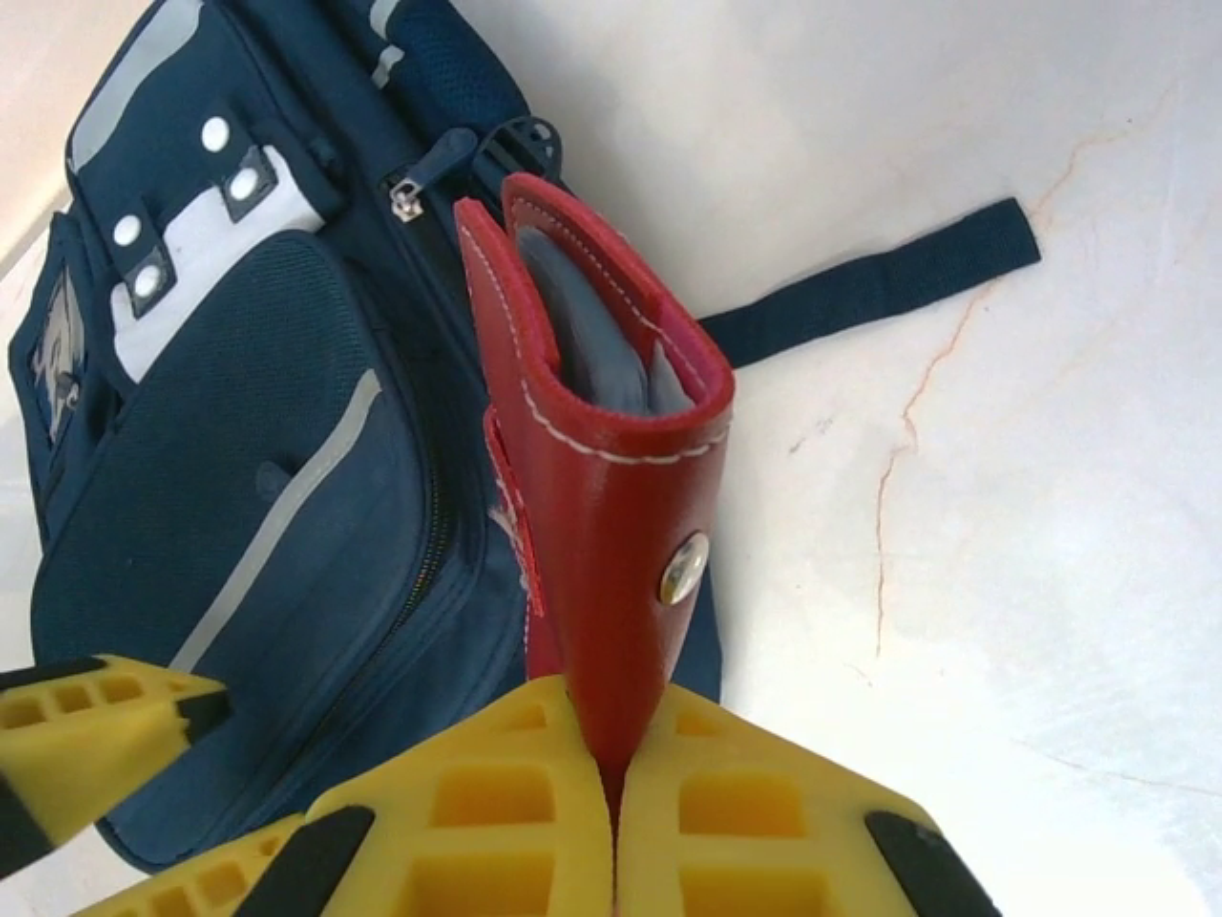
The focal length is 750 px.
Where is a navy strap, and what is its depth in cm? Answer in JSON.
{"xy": [990, 243], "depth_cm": 25.7}
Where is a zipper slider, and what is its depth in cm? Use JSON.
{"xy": [451, 151], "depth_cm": 27.1}
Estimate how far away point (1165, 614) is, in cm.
22.9
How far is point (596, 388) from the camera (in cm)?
7.3
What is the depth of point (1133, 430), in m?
0.236
